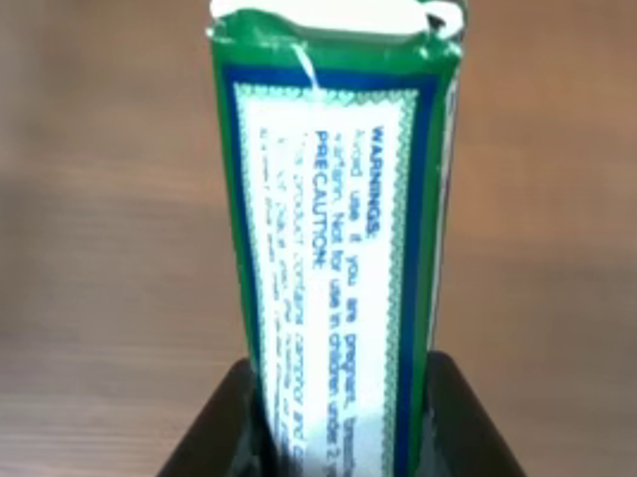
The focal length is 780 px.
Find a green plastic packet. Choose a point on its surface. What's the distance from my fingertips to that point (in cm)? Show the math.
Where the fingertips would meet: pixel (339, 398), depth ≈ 9.5 cm
Green plastic packet: pixel (337, 39), depth ≈ 6.3 cm
Ahead = object depth - fingertip depth = 6.3 - 9.5 = -3.2 cm
Right of the fingertips ≈ 0.0 cm
Down from the fingertips ≈ -4.1 cm
Straight-line distance = sqrt(ahead^2 + right^2 + down^2) = sqrt((-3.2)^2 + 0.0^2 + (-4.1)^2) = 5.2 cm
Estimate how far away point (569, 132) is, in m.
0.369
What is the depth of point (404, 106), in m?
0.065
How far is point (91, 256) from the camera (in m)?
0.346
